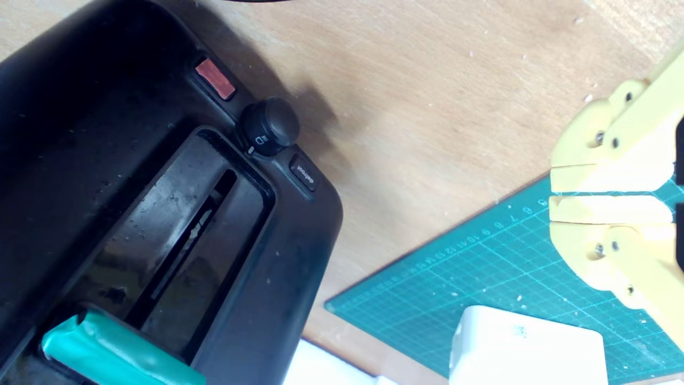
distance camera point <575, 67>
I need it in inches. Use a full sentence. Measured from the camera, point <575, 67> is 9.5 in away.
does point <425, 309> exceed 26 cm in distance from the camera yes
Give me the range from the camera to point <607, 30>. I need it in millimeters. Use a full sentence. In this image, the depth of point <607, 30> is roughly 221 mm.
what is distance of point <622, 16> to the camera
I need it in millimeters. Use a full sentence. Relative to the camera, point <622, 16> sits at a depth of 213 mm.
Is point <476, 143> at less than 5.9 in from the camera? no
